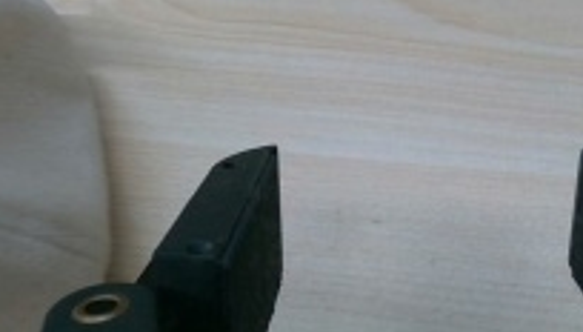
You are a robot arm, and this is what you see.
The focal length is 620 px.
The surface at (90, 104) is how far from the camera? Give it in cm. Approximately 18.0 cm
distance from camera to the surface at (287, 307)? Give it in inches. Approximately 5.9 in
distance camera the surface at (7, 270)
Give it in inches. Approximately 4.7 in
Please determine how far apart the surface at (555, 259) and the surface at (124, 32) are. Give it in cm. Approximately 15.2 cm
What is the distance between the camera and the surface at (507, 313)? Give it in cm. Approximately 13.9 cm
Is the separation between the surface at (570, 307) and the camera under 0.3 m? Yes
